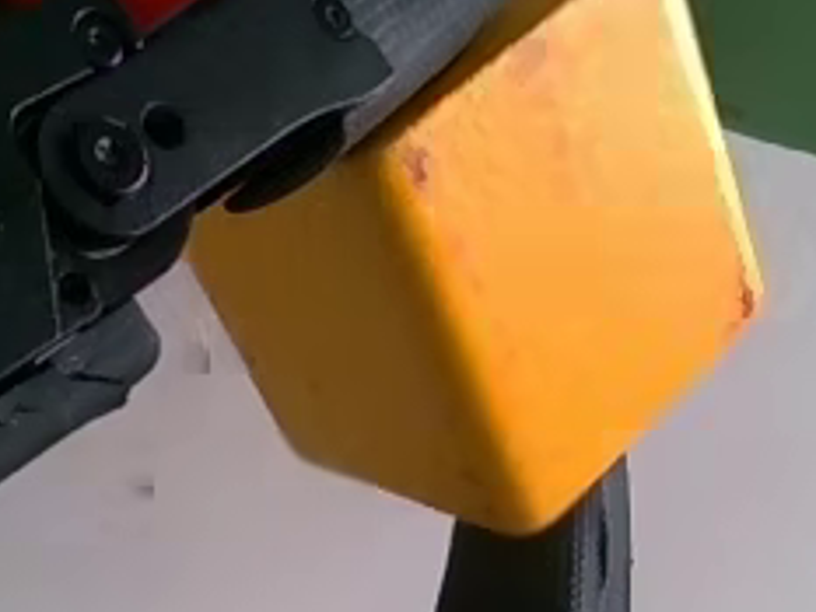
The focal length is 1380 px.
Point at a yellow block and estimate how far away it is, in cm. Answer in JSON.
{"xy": [481, 309], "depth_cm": 12.6}
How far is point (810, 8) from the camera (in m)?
0.233
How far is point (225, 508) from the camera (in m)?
0.259
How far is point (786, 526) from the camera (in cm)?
33.4
